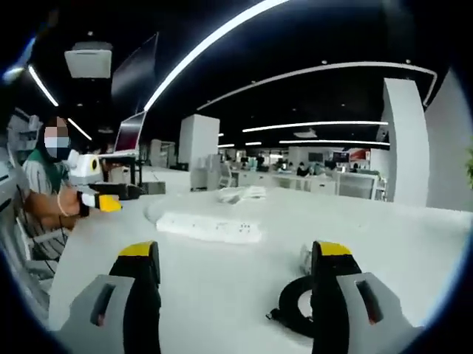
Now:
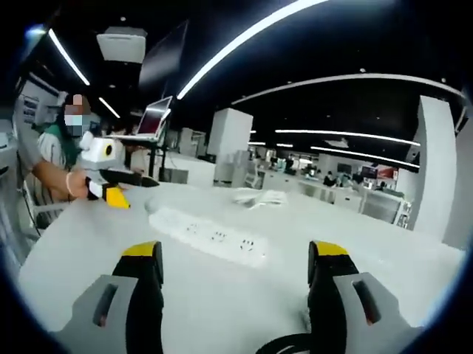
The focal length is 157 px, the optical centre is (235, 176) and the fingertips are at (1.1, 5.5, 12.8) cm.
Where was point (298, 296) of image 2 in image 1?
[295, 258]
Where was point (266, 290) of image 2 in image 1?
[261, 265]
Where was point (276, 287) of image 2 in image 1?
[271, 259]
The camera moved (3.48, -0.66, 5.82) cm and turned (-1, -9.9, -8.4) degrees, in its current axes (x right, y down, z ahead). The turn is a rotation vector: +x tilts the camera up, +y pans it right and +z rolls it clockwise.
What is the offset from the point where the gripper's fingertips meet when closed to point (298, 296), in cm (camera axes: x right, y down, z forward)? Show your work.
Match in image 1: (295, 258)
Lens distortion: too large to triangulate
Depth ≈ 14.3 cm
Right of the camera ≈ 8.0 cm
Down from the camera ≈ 15.4 cm
From the fingertips = (right, down, depth) - fingertips = (8.0, 15.4, 14.3) - (1.1, 5.5, 12.8) = (6.9, 9.9, 1.5) cm
If I closed now, would that point be between the fingertips? no
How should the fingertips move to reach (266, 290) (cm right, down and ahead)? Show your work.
Match in image 1: (261, 265)
Lens distortion: too large to triangulate
Depth ≈ 15.7 cm
Right of the camera ≈ 4.0 cm
Down from the camera ≈ 14.5 cm
From the fingertips = (right, down, depth) - fingertips = (4.0, 14.5, 15.7) - (1.1, 5.5, 12.8) = (2.9, 9.0, 2.9) cm
If I closed now, would that point be between the fingertips? no
